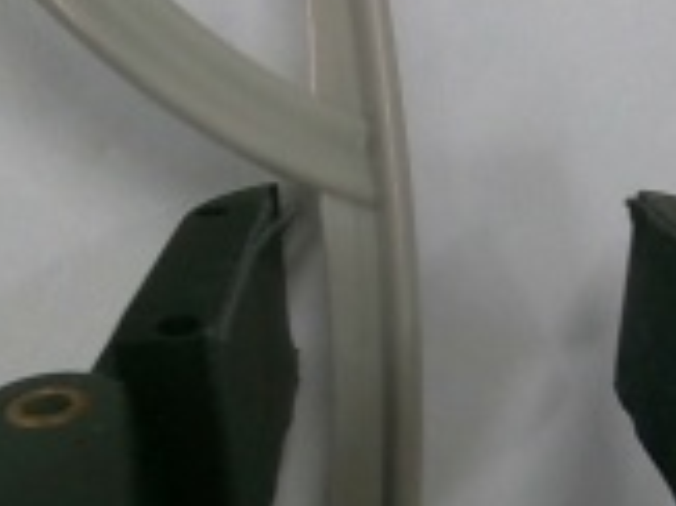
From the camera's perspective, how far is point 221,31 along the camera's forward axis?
106mm

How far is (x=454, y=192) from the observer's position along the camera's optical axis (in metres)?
0.11

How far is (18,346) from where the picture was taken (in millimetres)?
96

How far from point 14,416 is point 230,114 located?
0.04 meters

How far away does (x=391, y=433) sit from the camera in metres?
0.09

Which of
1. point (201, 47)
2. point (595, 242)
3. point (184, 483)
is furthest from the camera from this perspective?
point (595, 242)

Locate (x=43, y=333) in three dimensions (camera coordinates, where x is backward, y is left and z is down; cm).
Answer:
(-9.7, 3.1, 0.9)

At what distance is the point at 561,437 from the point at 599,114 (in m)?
0.04

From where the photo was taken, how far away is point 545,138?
11.1 cm

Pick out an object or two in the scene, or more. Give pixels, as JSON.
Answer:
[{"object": "hanger", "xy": [371, 474]}]

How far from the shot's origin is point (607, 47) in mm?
115

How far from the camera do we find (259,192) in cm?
8.8

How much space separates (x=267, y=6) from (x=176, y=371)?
0.185 feet

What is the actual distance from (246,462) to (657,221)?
43 mm

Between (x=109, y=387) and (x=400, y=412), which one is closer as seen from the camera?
(x=109, y=387)

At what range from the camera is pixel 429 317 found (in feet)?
0.34

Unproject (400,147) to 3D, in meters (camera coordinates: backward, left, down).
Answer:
(-0.093, -0.007, -0.011)

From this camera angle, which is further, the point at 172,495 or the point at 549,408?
the point at 549,408
